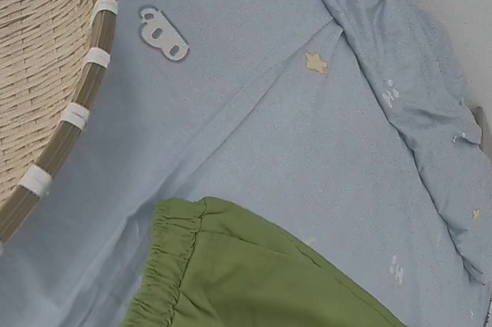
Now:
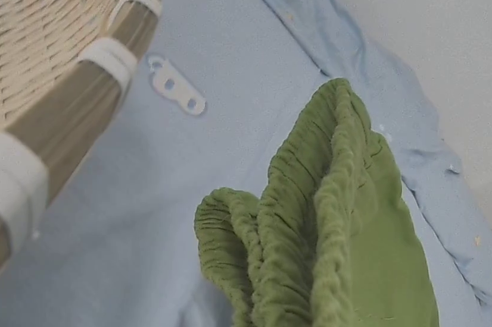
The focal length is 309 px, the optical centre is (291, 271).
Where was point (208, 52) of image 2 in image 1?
[203, 1]
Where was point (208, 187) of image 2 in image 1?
[173, 122]
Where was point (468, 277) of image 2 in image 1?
[459, 248]
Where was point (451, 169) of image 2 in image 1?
[465, 137]
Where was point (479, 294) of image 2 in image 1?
[468, 267]
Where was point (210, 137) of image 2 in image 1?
[185, 80]
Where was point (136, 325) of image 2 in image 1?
[95, 217]
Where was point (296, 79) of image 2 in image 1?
[293, 27]
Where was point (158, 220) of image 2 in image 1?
[125, 145]
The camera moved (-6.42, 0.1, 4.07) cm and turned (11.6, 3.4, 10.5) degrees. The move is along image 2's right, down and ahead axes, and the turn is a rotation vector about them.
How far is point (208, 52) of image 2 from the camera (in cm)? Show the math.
Match in image 1: (203, 1)
Lens distortion: too large to triangulate
Estimated depth ≈ 21.0 cm
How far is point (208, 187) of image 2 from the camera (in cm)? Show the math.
Match in image 1: (173, 122)
Lens distortion: too large to triangulate
Estimated depth ≈ 17.1 cm
